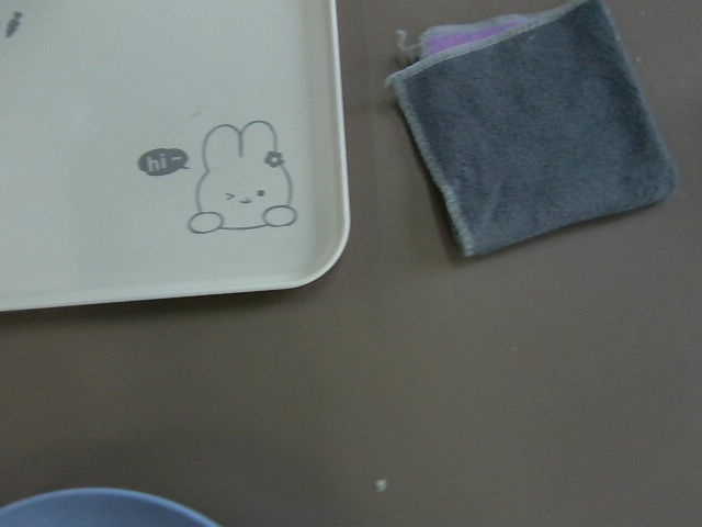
Q: Along the viewing direction, how far away is the spot at <525, 31>?
A: Measured from the camera, the spot at <525, 31> is 0.287 m away.
Q: Find the depth of the spot at <486, 327>.
A: In camera coordinates, the spot at <486, 327> has a depth of 0.272 m.
Q: If I'm looking through this camera, how far away is the spot at <203, 69>?
A: Along the camera's viewing axis, the spot at <203, 69> is 0.298 m out.
Q: What's the camera depth reading for the spot at <593, 461>?
A: Looking through the camera, the spot at <593, 461> is about 0.261 m away.
Q: Guess how far the spot at <681, 102> is from the lens.
A: In camera coordinates, the spot at <681, 102> has a depth of 0.289 m.
Q: Tell me the distance from the viewpoint to the spot at <88, 215>.
A: From where the picture was taken, the spot at <88, 215> is about 0.286 m away.
Q: Depth to the spot at <81, 317>, please.
A: From the viewpoint of this photo, the spot at <81, 317> is 0.278 m away.
Q: How much distance lies between the spot at <81, 317> and the spot at <593, 461>, point to point?
A: Straight-line distance, the spot at <81, 317> to the spot at <593, 461>: 0.282 m.
